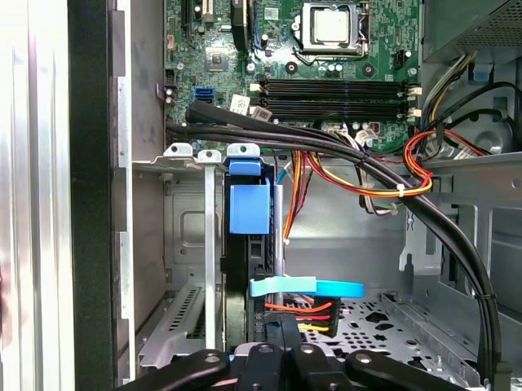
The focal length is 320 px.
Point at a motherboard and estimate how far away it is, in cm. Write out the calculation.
Location: (289, 61)
Opposite edges: (165, 76), (417, 76)
Span in pixels = 417 − 165 = 252 px
Physical span ≈ 24.3 cm
Distance from the camera = focal length × physical span / span in pixels = 320 × 24.3 / 252 = 30.9 cm
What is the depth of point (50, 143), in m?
0.321
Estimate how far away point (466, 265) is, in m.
0.209
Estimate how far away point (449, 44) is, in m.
0.284
